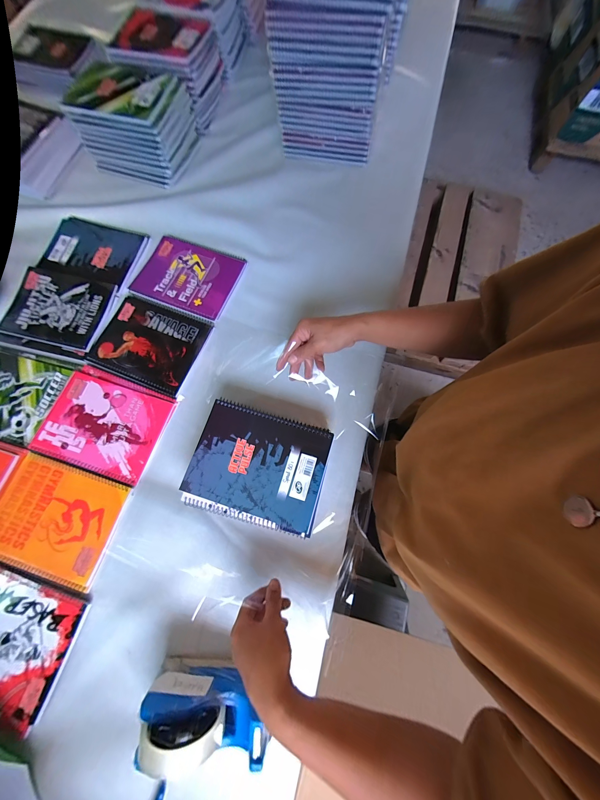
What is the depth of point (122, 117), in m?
0.550
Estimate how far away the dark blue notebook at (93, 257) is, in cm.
57.4
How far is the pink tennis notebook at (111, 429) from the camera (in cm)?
47.3
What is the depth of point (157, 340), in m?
0.514
